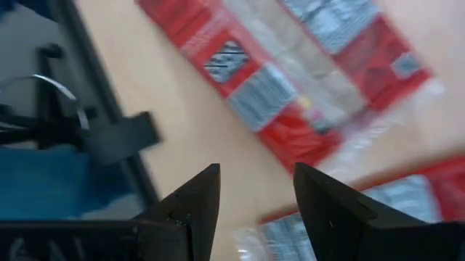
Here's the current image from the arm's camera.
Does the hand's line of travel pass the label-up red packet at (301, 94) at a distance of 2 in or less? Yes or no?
Yes
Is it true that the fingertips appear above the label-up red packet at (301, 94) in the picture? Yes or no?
No.
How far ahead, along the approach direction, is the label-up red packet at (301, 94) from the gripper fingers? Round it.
2 in or so.
